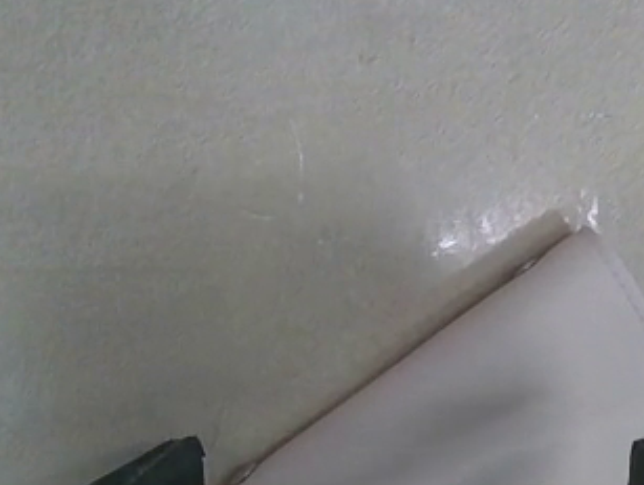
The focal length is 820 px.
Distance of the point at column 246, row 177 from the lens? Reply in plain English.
Around 6.2 inches.

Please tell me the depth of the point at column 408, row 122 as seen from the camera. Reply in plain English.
Around 6.3 inches.

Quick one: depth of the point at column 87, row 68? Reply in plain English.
Around 5.8 inches.

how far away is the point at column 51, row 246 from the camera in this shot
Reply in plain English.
6.0 inches.

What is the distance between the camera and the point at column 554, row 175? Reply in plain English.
The point at column 554, row 175 sits about 6.7 inches away.

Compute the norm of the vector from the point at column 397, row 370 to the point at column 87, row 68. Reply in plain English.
My estimate is 3.1 inches.

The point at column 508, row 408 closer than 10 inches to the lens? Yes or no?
Yes

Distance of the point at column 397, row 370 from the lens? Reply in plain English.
About 6.5 inches from the camera.

